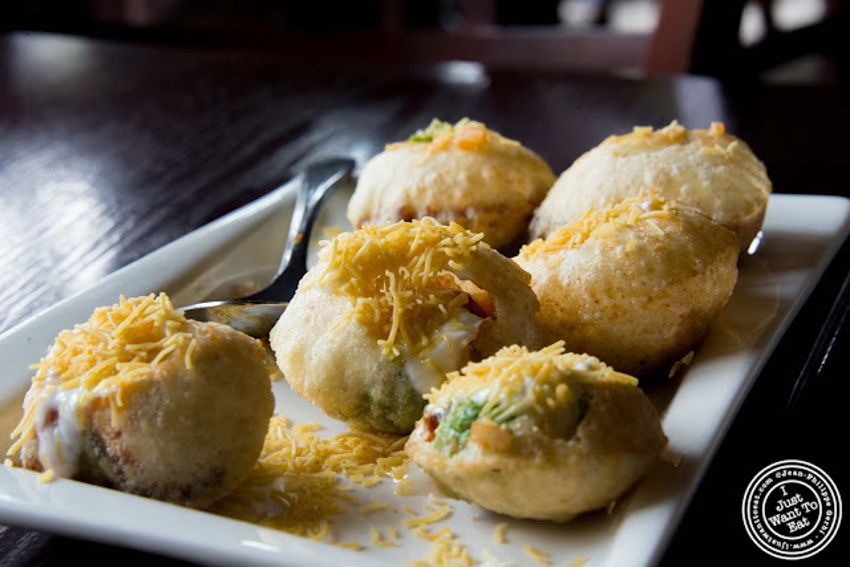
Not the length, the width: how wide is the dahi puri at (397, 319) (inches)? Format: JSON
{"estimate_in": 2.0}
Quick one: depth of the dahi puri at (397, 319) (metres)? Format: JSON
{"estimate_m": 0.293}
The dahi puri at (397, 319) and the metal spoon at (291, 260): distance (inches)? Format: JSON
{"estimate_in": 3.8}
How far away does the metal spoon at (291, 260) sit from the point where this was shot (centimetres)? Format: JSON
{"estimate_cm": 38.4}
